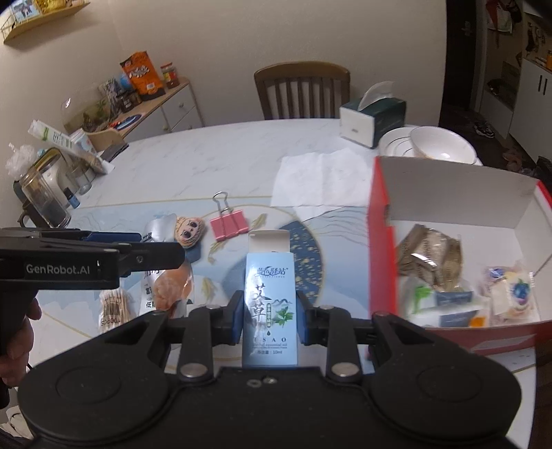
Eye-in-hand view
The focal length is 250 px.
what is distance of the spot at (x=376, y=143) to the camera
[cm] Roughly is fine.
Maybe 48 centimeters.
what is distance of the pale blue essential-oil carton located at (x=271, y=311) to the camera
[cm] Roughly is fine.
Maybe 13 centimeters.
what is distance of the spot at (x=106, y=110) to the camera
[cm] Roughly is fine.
Maybe 89 centimeters.
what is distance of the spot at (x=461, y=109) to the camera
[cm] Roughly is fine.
Maybe 210 centimeters.
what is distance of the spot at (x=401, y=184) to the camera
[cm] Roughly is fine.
Maybe 30 centimeters.
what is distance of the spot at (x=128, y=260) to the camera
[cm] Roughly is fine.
Maybe 13 centimeters.
